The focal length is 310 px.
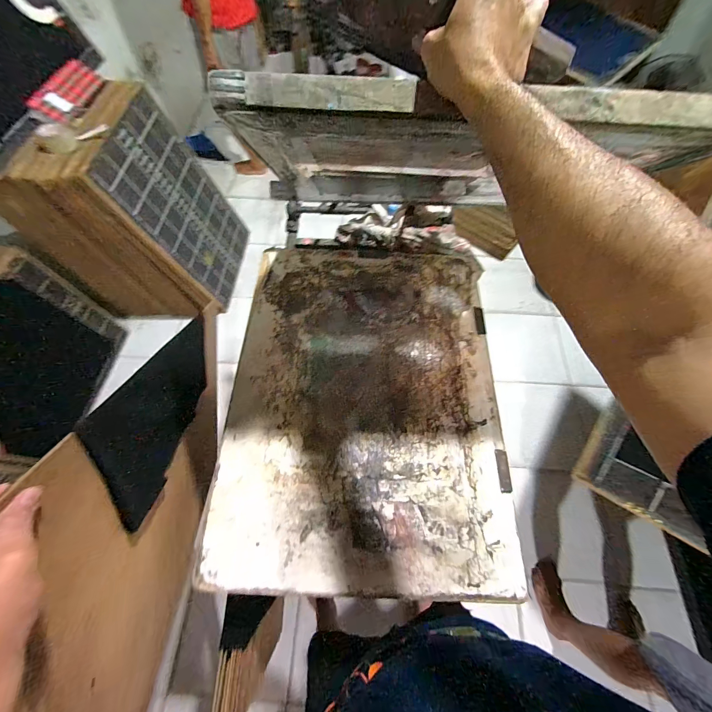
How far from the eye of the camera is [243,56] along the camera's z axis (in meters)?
1.614

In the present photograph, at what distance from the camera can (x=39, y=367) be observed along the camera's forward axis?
1.278m

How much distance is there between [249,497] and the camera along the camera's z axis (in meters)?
0.615

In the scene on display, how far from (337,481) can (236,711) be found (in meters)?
0.477

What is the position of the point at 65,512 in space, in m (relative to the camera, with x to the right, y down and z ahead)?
(-0.293, 0.158, 0.314)

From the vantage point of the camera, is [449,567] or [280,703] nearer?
[449,567]

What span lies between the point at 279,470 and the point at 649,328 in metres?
0.618

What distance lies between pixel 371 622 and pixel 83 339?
1.686 metres

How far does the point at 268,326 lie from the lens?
779 mm

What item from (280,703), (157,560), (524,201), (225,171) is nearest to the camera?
(524,201)

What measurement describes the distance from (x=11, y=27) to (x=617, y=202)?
1892 millimetres

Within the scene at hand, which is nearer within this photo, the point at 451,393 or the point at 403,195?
the point at 451,393

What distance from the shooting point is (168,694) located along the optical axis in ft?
3.487

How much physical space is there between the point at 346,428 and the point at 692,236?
0.595m

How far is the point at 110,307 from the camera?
1.548 meters

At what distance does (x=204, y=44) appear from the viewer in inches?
58.36

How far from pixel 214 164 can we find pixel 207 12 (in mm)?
812

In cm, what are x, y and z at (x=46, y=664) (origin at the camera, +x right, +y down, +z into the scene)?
(-30.0, 29.9, 30.2)

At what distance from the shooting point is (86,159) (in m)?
1.034

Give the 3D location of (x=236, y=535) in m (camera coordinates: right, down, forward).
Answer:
(-0.226, 0.340, 0.590)

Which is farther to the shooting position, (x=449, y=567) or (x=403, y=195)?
(x=403, y=195)

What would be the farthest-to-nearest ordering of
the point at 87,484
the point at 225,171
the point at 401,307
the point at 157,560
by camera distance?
the point at 225,171
the point at 401,307
the point at 157,560
the point at 87,484

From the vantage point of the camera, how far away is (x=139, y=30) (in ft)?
5.935
